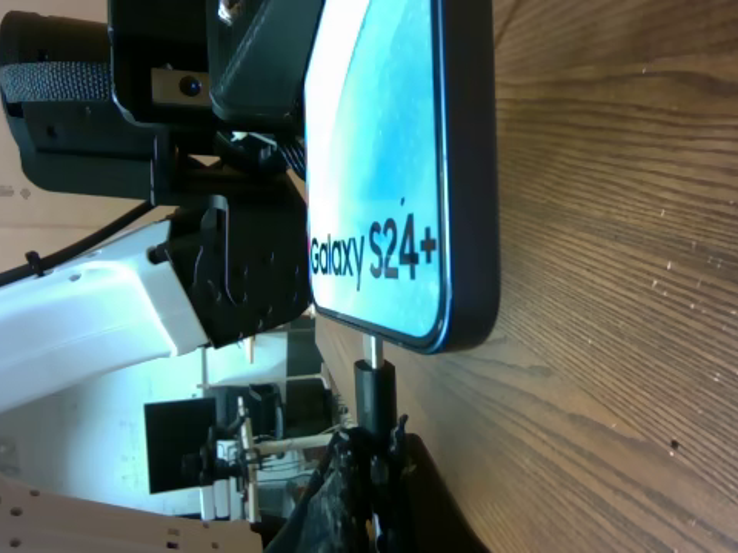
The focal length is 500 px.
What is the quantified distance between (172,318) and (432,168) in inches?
8.19

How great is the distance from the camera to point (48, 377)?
0.798 feet

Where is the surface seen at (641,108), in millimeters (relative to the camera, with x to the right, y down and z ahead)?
(123, -76, 217)

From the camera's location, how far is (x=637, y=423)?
0.224 meters

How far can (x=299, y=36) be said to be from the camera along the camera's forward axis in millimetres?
113

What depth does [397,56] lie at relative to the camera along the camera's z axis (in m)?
0.071

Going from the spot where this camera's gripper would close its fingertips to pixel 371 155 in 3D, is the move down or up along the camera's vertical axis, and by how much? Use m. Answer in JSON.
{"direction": "up", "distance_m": 0.055}

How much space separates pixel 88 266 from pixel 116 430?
4.429 metres

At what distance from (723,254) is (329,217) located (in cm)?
16.2

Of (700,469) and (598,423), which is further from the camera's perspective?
(598,423)

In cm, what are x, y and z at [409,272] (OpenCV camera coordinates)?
(0.6, -0.1, 7.0)

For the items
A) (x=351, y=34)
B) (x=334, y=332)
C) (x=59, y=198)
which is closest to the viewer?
(x=351, y=34)

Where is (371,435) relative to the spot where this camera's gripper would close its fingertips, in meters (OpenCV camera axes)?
(-0.004, -0.007, -0.007)

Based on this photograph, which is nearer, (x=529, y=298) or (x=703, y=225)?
(x=703, y=225)

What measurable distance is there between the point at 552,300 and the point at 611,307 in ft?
0.143

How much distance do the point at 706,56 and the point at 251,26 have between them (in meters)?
0.178

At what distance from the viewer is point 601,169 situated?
241mm

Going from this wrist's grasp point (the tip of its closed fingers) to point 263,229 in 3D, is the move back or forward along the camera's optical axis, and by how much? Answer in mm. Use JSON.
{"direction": "forward", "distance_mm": 136}

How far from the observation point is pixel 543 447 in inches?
11.38

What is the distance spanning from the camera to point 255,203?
0.229m

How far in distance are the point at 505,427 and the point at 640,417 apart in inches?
4.61

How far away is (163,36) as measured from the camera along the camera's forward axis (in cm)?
15.1

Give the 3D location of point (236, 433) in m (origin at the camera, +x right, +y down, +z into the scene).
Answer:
(-0.849, 1.011, 3.238)

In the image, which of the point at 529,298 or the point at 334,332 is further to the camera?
the point at 334,332

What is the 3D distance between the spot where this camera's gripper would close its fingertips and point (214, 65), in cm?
10.6

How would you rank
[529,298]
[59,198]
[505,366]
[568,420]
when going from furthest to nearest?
[59,198], [505,366], [529,298], [568,420]

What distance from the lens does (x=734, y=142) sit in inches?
7.03
